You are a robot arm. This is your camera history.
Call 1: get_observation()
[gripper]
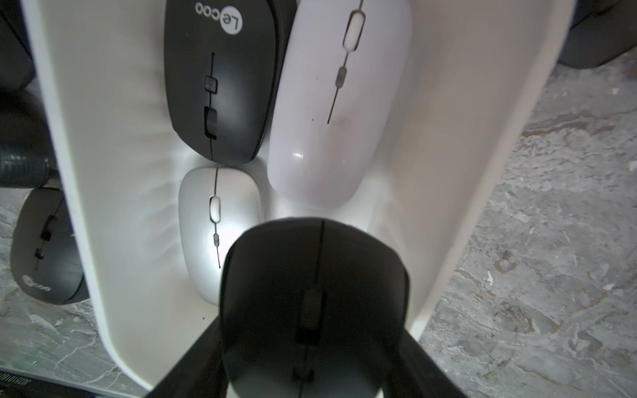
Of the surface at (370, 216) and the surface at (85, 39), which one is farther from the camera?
surface at (370, 216)

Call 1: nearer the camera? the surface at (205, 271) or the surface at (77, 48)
surface at (77, 48)

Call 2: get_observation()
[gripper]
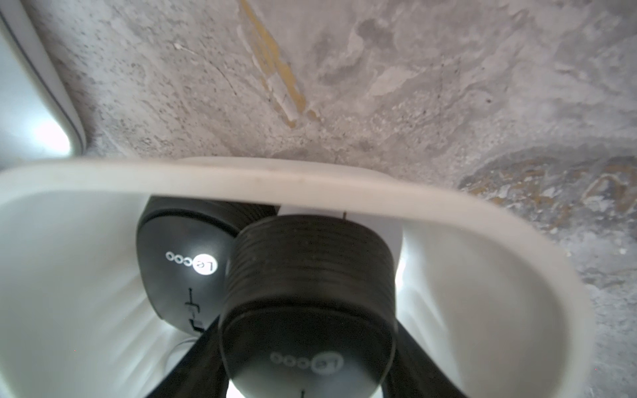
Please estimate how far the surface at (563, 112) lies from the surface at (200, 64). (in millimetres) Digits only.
153

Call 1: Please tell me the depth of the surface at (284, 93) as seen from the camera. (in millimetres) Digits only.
109

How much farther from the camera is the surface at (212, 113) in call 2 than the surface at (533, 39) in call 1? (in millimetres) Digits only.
36

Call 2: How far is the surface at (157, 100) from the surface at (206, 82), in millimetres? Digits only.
25

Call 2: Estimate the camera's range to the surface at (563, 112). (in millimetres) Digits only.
92

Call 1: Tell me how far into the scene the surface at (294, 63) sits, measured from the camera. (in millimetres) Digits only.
104

